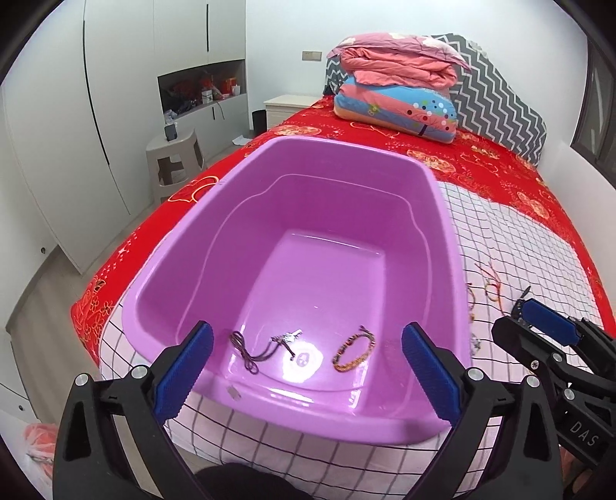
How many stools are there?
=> One
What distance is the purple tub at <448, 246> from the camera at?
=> 0.191 meters.
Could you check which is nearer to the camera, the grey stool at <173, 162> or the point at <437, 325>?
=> The point at <437, 325>.
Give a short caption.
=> Purple tub on a bed
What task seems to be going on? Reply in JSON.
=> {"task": "moving jewelry between the bed and the tub"}
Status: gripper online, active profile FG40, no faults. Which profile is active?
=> FG40
